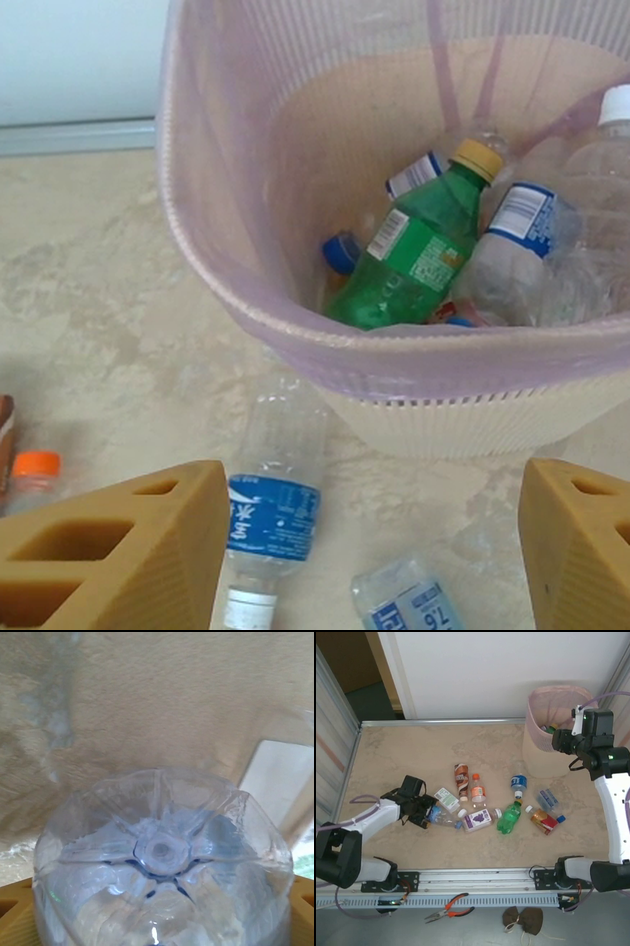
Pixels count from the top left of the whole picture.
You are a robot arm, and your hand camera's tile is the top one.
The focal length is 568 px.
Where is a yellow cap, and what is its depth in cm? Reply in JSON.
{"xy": [479, 158], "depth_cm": 35.0}
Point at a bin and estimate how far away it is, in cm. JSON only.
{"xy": [216, 271], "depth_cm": 17.1}
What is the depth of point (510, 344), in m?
0.15
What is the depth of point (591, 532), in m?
0.07
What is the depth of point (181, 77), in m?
0.21
